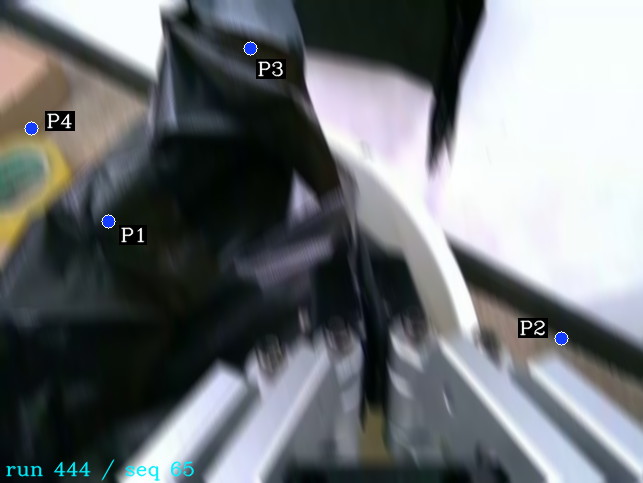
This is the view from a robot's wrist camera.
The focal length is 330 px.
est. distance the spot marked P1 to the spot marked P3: 10 cm
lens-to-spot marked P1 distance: 17 cm
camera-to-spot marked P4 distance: 52 cm
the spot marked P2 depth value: 47 cm
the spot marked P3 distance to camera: 15 cm
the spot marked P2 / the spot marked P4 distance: 86 cm
